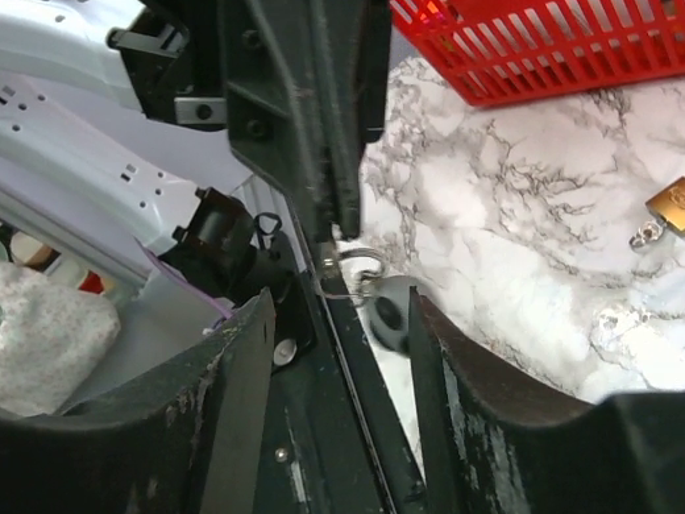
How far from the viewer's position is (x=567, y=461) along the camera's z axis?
1.75 inches

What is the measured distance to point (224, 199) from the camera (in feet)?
1.642

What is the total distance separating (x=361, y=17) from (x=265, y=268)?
16.40 inches

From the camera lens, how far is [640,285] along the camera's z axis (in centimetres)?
33.5

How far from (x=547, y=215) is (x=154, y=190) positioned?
335 millimetres

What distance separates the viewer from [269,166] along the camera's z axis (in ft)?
0.558

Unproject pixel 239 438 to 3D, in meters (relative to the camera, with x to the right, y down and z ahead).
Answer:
(-0.021, 0.037, 0.108)

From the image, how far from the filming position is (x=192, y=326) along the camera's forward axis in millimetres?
674

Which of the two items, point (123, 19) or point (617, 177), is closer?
point (123, 19)

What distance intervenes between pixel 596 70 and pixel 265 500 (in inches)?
17.98

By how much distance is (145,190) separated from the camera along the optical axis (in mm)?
452

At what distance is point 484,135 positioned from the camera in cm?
51.9

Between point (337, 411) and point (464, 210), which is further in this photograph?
point (464, 210)

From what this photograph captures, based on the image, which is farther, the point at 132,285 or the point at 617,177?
the point at 132,285

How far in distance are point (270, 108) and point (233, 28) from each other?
0.104ft

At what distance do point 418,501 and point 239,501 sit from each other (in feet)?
0.977

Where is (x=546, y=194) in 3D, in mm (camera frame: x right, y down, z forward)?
(171, -53, 426)

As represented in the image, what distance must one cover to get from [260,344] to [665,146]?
1.245 feet

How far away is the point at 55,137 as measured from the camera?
416mm

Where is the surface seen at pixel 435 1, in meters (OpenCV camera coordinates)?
(0.079, -0.216, 0.427)

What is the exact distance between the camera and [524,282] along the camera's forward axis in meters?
0.394

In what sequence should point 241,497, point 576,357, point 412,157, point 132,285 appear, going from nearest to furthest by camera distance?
point 241,497 → point 576,357 → point 412,157 → point 132,285

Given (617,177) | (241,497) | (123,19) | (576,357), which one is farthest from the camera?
(617,177)
